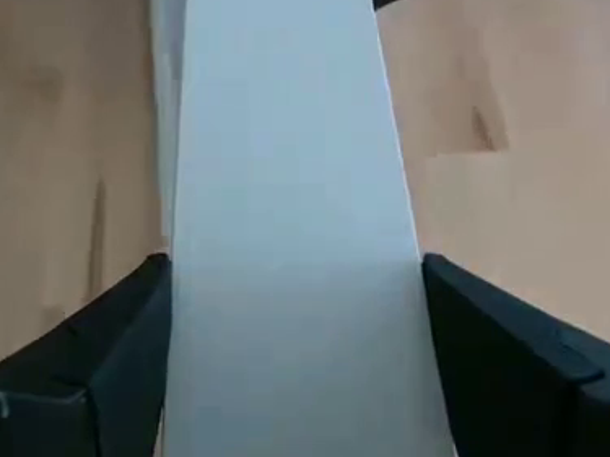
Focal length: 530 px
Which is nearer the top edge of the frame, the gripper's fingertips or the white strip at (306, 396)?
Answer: the gripper's fingertips
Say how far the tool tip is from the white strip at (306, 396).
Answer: 2.5 centimeters
